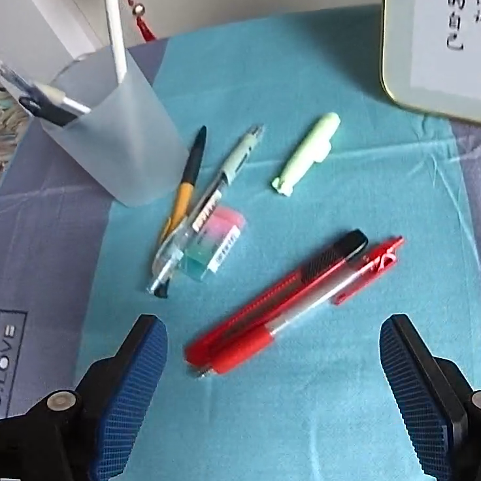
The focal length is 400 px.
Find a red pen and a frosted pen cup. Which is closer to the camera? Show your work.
Red pen: pixel (356, 275), depth ≈ 21.6 cm
Frosted pen cup: pixel (127, 145), depth ≈ 23.8 cm
Compare the depths: 21.6 < 23.8
Closer to the camera: red pen
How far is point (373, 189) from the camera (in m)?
0.244
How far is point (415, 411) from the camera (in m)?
0.084
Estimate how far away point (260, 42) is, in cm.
35.0
